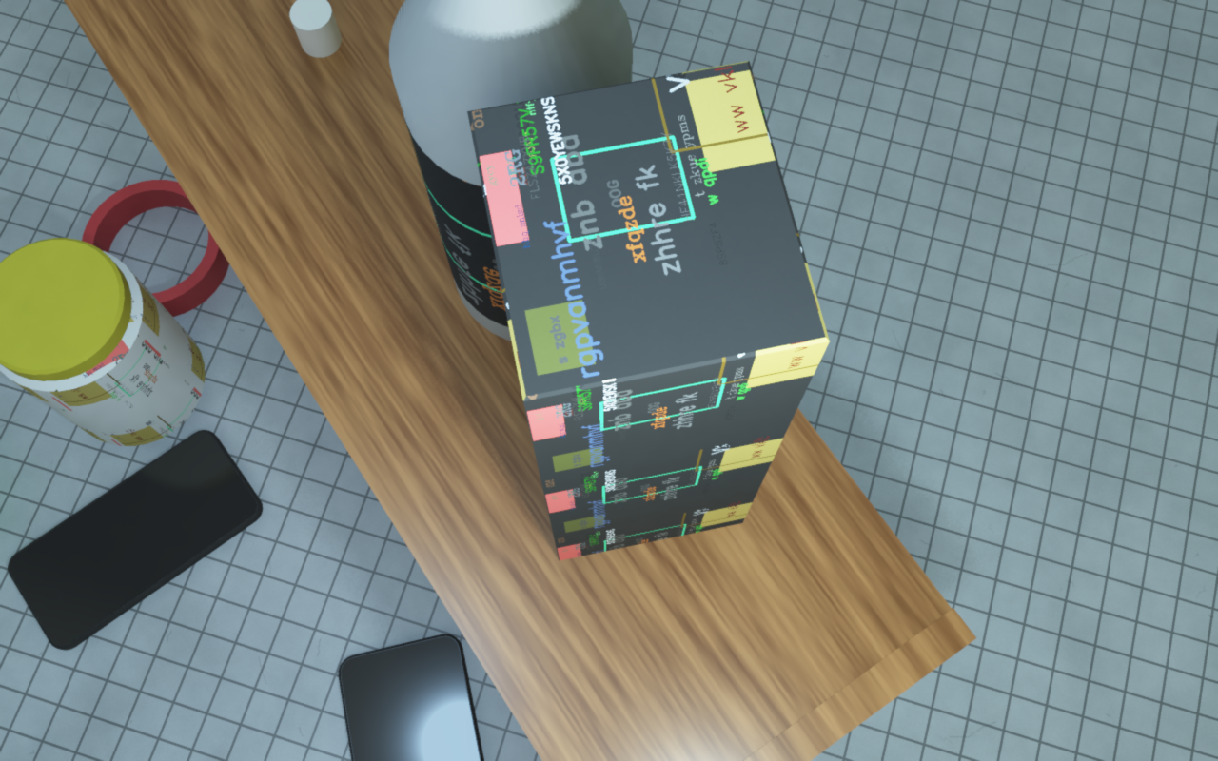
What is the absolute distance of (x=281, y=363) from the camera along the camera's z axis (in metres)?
0.794

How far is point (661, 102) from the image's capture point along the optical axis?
11.23 inches

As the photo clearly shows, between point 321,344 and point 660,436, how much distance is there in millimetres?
203

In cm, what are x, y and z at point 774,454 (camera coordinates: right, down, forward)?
(4.9, 2.2, 35.4)

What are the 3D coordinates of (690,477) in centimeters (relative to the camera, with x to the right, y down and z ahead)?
(2.4, 2.9, 35.9)

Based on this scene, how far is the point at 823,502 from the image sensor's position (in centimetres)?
44.6

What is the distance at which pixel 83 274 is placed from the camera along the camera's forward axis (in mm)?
666

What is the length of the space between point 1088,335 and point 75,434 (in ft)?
2.187

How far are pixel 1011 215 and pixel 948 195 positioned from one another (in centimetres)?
4.5

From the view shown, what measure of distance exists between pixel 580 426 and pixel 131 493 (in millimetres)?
556

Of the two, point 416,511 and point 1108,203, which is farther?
point 1108,203

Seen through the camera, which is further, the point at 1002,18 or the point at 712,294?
the point at 1002,18

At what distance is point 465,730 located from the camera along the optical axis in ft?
2.327

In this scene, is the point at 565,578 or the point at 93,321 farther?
the point at 93,321

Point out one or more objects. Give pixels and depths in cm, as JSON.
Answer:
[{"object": "phone", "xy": [134, 539], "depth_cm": 74.7}, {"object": "jar", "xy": [95, 342], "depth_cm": 65.3}]

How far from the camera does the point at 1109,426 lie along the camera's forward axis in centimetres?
77.8

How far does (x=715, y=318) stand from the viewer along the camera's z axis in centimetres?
26.7

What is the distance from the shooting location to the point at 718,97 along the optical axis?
28.6 centimetres
